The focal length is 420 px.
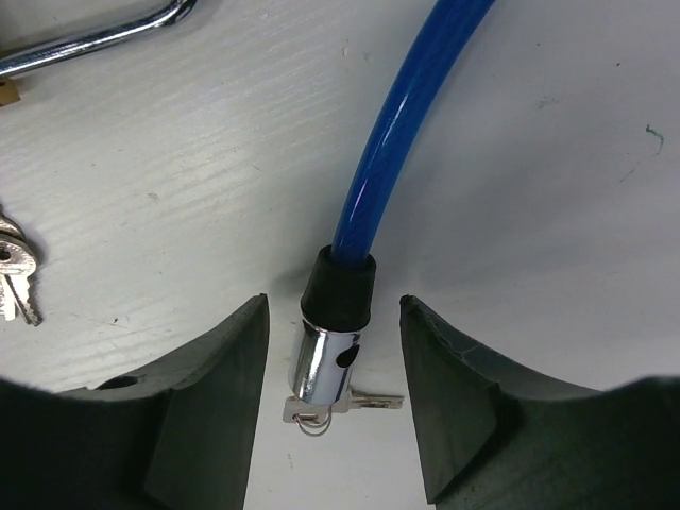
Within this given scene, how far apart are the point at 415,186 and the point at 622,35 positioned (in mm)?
68

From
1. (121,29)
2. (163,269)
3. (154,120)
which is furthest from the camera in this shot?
(163,269)

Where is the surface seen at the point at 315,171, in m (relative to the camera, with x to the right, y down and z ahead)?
(-0.008, -0.027, 0.132)

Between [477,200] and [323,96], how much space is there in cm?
6.0

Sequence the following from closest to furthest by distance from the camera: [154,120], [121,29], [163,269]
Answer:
[121,29]
[154,120]
[163,269]

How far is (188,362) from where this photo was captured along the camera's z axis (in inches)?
3.38

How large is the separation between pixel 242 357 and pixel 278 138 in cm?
6.6

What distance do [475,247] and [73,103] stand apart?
13.6cm

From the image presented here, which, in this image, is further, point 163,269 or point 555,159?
point 163,269

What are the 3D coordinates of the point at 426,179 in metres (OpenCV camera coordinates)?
(0.028, -0.025, 0.134)

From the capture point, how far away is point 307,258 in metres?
0.15

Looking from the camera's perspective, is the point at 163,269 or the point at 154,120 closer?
the point at 154,120

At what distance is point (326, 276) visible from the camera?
134mm

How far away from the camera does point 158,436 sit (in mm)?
56

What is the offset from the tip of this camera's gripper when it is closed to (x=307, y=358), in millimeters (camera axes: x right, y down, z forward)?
(-10, 20, 0)

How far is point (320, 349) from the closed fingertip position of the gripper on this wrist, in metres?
0.02

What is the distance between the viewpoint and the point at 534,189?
0.444ft

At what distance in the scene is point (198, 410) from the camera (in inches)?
2.82

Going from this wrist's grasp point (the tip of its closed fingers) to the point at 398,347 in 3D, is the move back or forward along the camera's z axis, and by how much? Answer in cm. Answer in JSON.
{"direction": "forward", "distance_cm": 2.5}

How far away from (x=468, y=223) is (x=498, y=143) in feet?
0.09

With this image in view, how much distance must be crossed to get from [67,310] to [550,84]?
7.48 inches

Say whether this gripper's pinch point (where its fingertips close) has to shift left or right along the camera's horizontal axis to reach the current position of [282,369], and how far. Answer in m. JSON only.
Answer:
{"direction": "left", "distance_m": 0.023}

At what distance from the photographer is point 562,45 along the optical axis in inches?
4.43

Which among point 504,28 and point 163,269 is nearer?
point 504,28

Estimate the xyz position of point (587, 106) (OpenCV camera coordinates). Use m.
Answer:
(0.073, -0.044, 0.121)

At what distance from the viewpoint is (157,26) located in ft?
0.34

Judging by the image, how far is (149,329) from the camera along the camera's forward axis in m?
0.17
